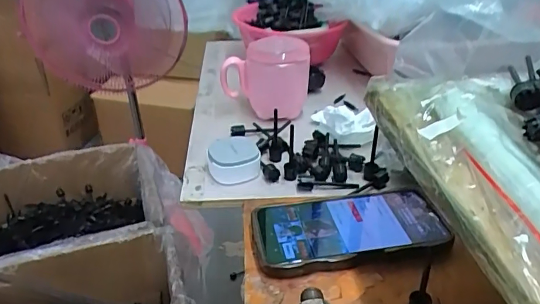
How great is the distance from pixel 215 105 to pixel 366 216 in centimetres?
28.5

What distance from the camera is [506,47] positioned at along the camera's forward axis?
1.151ft

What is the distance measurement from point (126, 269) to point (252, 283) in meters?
0.517

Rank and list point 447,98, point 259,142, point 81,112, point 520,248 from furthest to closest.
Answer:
point 81,112 > point 259,142 > point 447,98 > point 520,248

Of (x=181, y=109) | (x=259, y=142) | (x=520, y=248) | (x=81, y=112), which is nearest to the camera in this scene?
(x=520, y=248)

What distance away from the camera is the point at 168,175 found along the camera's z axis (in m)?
1.115

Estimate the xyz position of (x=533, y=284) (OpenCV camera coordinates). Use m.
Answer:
(0.104, 0.053, 0.178)

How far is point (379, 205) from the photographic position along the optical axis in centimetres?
41.1

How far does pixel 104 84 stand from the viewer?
105.4cm

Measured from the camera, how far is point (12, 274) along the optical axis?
2.420ft

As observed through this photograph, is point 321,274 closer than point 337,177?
Yes

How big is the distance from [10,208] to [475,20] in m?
1.029

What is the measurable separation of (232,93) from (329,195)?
0.214 m

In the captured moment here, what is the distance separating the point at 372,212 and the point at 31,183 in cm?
87.2

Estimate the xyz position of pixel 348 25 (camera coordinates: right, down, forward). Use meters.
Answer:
(0.123, -0.196, 0.700)

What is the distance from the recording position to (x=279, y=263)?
36.0 centimetres

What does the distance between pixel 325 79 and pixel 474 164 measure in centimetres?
42.3

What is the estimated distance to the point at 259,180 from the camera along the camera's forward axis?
478 millimetres

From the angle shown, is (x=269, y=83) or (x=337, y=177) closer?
(x=337, y=177)

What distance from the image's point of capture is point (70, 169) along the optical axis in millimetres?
1019

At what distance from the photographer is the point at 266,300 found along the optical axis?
1.127 feet

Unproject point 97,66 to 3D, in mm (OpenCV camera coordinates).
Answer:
(-434, -214, 1131)

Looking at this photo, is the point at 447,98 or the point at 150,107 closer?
the point at 447,98
